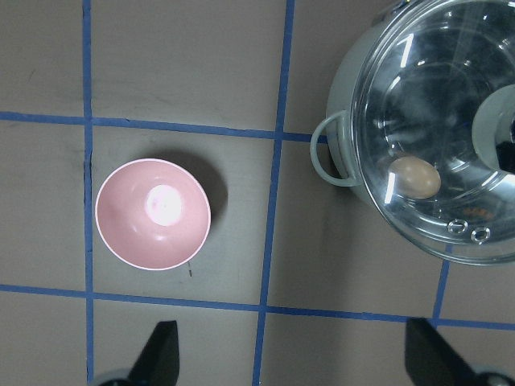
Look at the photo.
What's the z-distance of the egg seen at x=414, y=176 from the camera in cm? It's roughly 40 centimeters from the lens.
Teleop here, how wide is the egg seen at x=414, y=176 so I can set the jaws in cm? That'd be about 4 centimeters.
